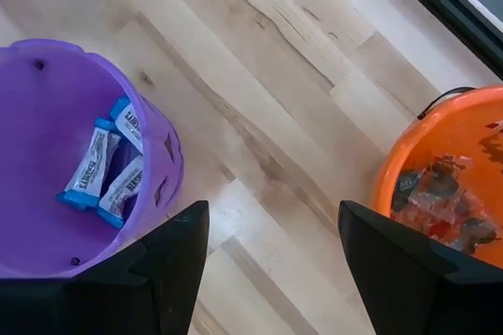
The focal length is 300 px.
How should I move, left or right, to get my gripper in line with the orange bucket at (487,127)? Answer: right
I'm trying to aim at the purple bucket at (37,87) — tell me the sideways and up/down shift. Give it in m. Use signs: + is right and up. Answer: (-0.200, +0.027)
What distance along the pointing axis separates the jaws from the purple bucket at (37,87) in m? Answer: 0.174
